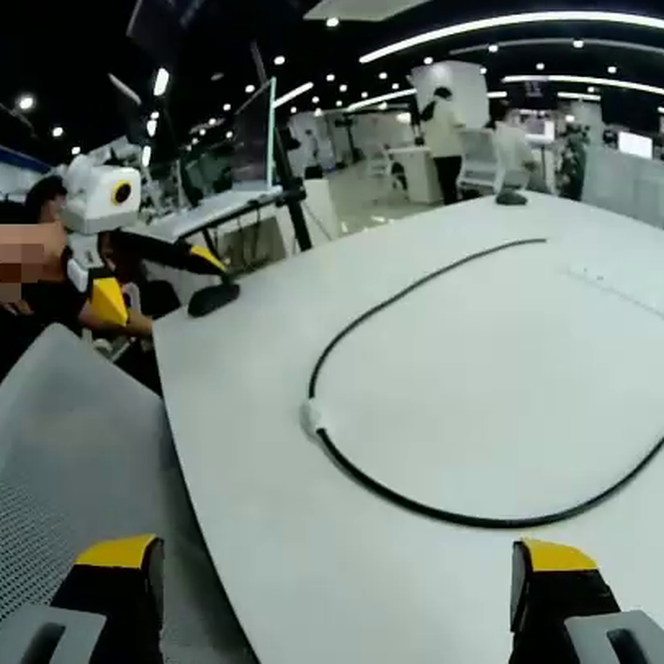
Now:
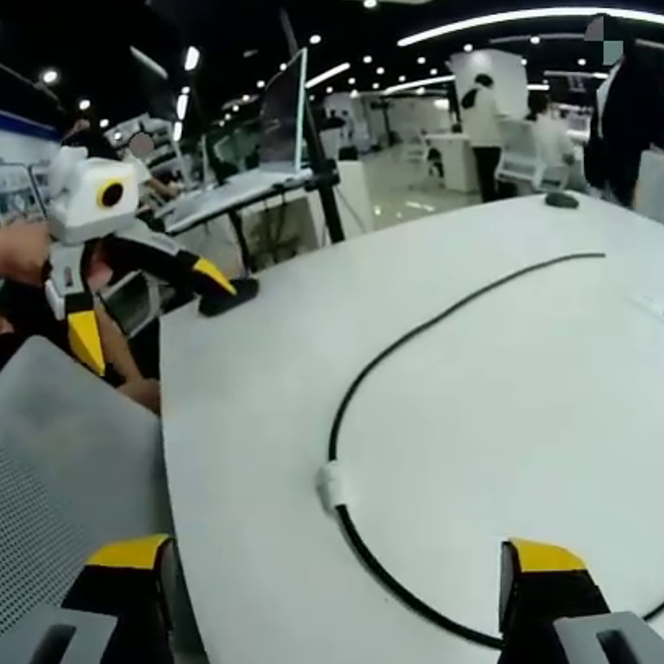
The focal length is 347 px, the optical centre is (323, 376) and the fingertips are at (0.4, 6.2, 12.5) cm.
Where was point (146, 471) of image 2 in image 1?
[154, 446]
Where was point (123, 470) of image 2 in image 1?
[134, 449]
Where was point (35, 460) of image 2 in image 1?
[50, 449]
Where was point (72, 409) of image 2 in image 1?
[85, 397]
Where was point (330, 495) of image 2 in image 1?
[311, 422]
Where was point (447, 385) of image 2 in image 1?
[408, 351]
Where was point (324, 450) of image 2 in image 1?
[305, 396]
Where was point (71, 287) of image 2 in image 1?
[92, 262]
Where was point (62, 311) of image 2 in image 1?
[86, 282]
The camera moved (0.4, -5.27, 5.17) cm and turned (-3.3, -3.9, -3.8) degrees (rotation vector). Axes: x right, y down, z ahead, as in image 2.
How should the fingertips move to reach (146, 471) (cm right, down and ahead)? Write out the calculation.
In image 1: (154, 446)
Lens distortion: too large to triangulate
Depth by eye ≈ 28.5 cm
Right of the camera ≈ -16.6 cm
Down from the camera ≈ 8.9 cm
Offset = (right, down, depth) − fingertips = (-16.6, 8.9, 28.5) − (0.4, 6.2, 12.5) = (-17.0, 2.7, 16.0) cm
Would closing now pinch that exact spot? no
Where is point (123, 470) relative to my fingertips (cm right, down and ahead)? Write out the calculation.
In image 1: (134, 449)
Lens distortion: too large to triangulate
Depth by eye ≈ 26.5 cm
Right of the camera ≈ -17.9 cm
Down from the camera ≈ 8.4 cm
Offset = (right, down, depth) − fingertips = (-17.9, 8.4, 26.5) − (0.4, 6.2, 12.5) = (-18.3, 2.2, 14.0) cm
Would closing now pinch that exact spot? no
